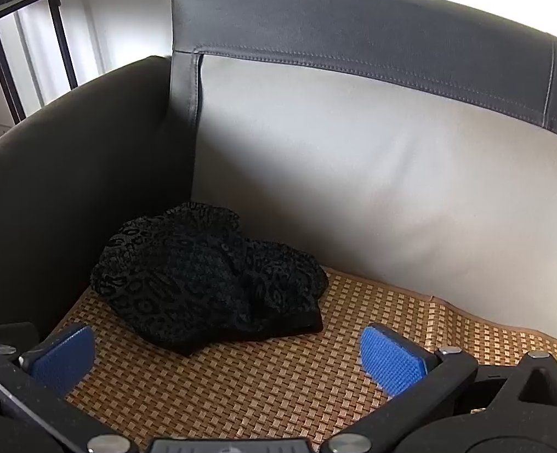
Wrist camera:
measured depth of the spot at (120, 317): 54.4 cm
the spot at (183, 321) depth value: 53.3 cm
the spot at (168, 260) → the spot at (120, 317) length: 11.1 cm
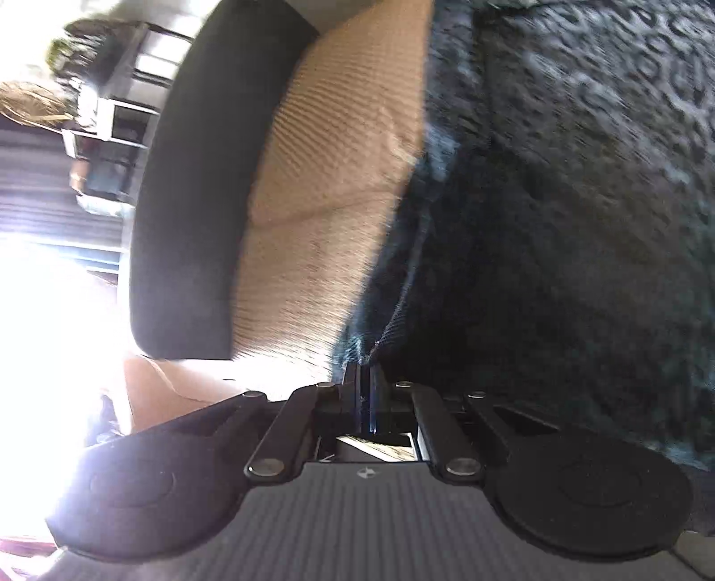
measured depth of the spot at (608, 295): 16.4 cm
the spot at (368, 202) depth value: 33.2 cm
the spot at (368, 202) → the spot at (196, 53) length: 60.3 cm
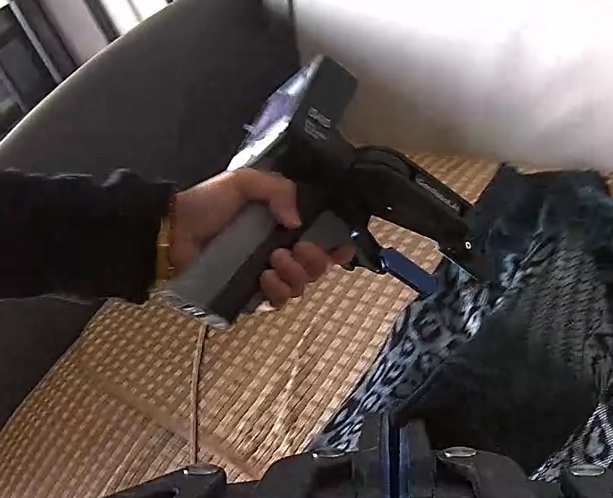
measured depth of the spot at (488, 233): 55.3 cm
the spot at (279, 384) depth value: 54.7 cm
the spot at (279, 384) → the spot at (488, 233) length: 25.4 cm
